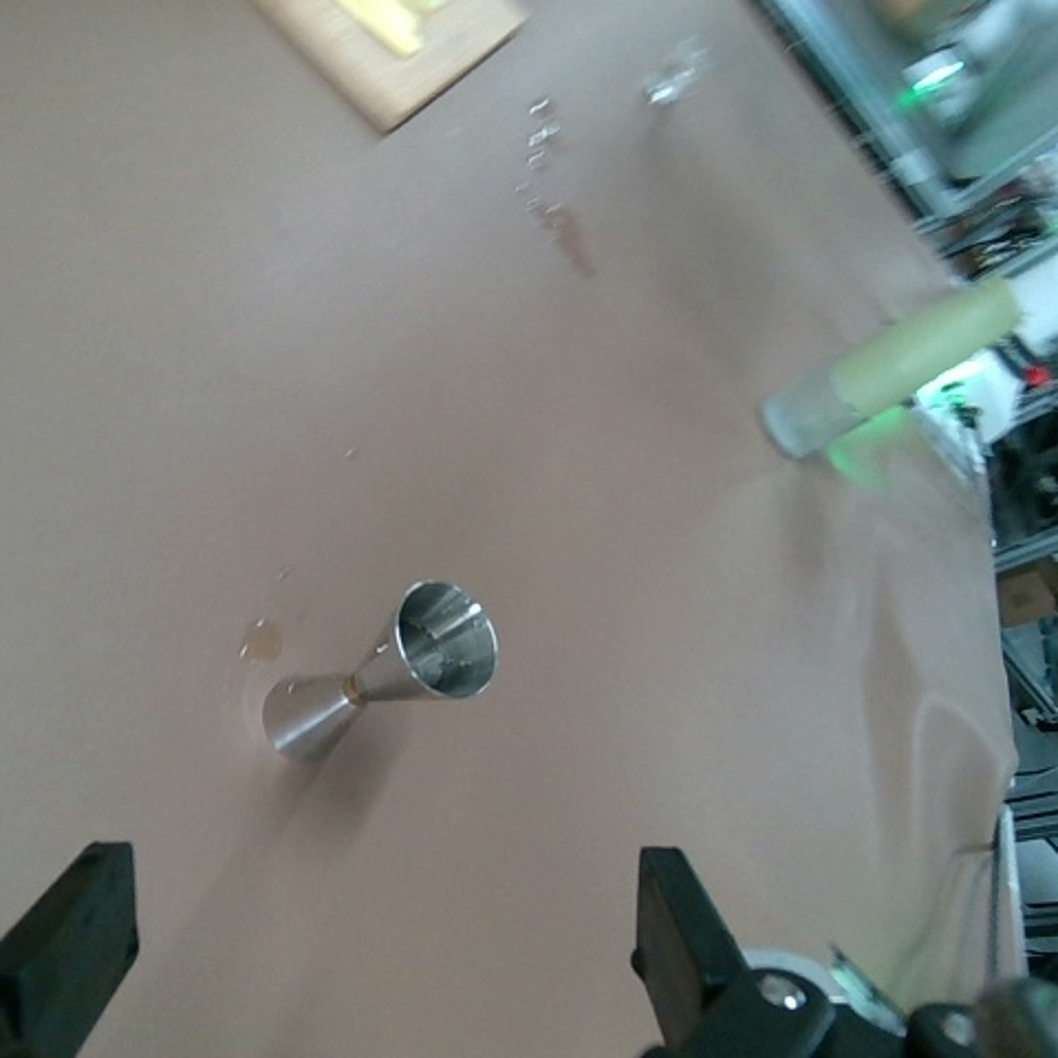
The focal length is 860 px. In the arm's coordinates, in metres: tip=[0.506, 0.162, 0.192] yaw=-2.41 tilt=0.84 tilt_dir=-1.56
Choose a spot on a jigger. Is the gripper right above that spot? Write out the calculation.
Jigger: pixel (433, 651)
Where the gripper would land: (85, 934)
Error right in the image ≈ 0.087 m
Error up in the image ≈ 0.097 m
Image right, in the arm's axes = (cos(yaw), sin(yaw)) = (cos(-2.41), sin(-2.41)) = (-0.744, -0.668)
Image up, in the arm's axes = (-sin(yaw), cos(yaw)) = (0.668, -0.744)
Move = error right × image right + error up × image up = 0.087 × (-0.744, -0.668) + 0.097 × (0.668, -0.744) = (0.000, -0.130) m
New position = tip + move = (0.506, 0.162) + (0.000, -0.130) = (0.506, 0.032) m
Distance to move = √(0.000² + (-0.130)²) = 0.130 m
Lined up (within 0.02 m)? 0.130 ≥ 0.02, so no
